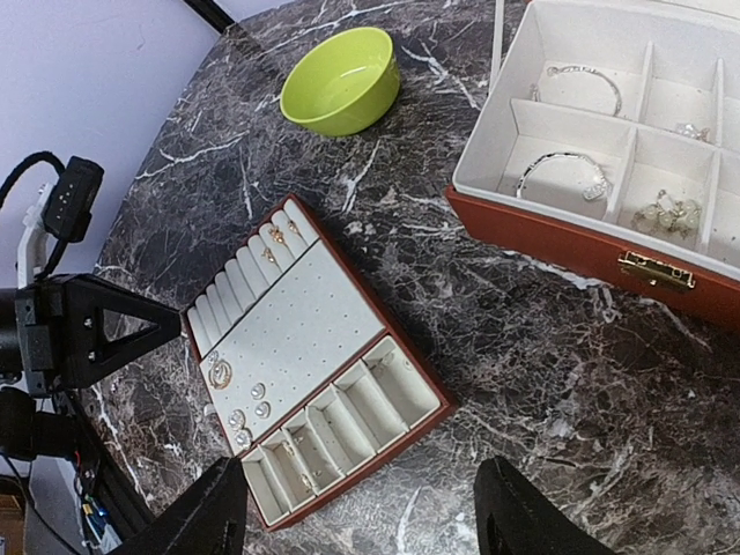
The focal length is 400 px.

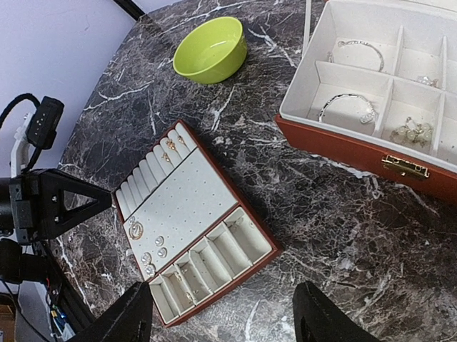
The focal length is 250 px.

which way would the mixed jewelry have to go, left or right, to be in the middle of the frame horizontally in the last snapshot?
Left.
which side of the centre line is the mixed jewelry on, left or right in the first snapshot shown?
Right.
